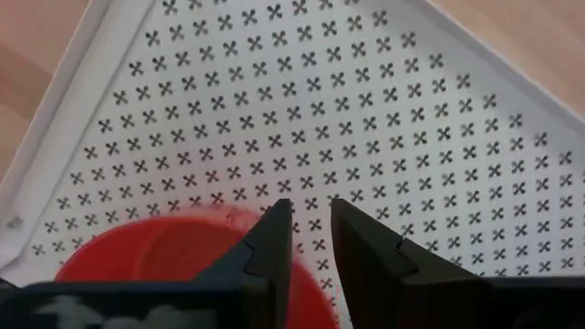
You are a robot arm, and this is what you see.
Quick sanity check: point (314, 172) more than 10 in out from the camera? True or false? false
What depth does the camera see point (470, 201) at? Approximately 15.7 cm.
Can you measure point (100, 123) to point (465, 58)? Roughly 17.3 cm.
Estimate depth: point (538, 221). Approximately 16.0 cm.
